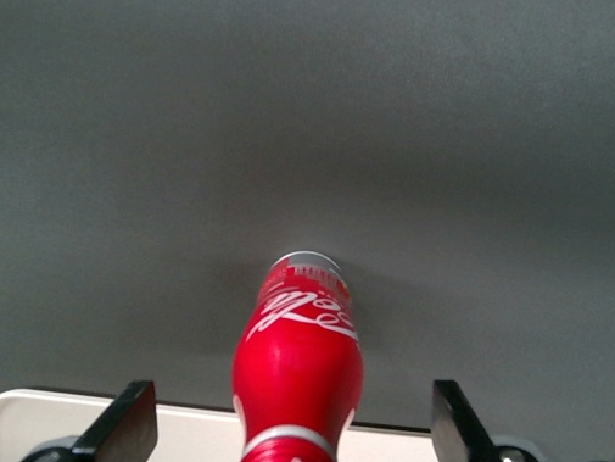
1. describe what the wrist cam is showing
A Coca-Cola bottle sits between two gripper fingers against a plain dark grey surface, with an off-white edge along the bottom of the view.
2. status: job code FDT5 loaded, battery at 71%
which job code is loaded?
The loaded job code is FDT5.
3. Under 57 cm from the camera, pixel (x=329, y=29)?
yes
4. Of the coke bottle at pixel (x=296, y=361) and the spot at pixel (x=193, y=451), which one is farther from the camera?
The farther one is the spot at pixel (x=193, y=451).
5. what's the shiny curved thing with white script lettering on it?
It's a Coca-Cola bottle.
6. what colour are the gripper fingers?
The gripper fingers are black.
